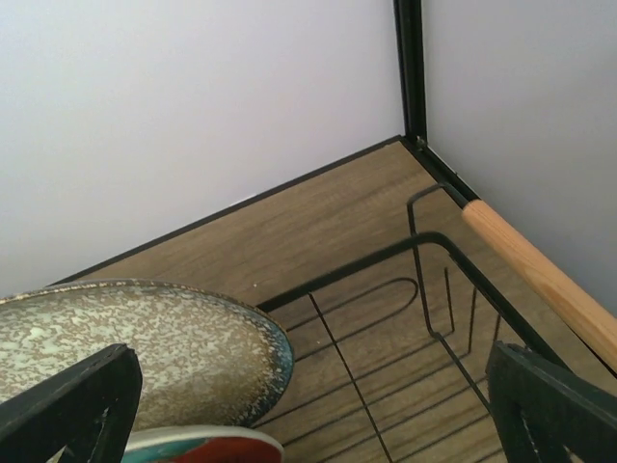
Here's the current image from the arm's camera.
### Guess how far the spot at x=574, y=65 is from the lens.
32.8 centimetres

### The spot at x=120, y=340 — depth?
25.1 centimetres

### Depth to the spot at x=159, y=273, please.
58.9 centimetres

### what depth is the spot at x=309, y=120 at
61.6 centimetres

### Is the spot at x=122, y=60 further away from the camera than the spot at x=438, y=235? Answer yes or no.
Yes

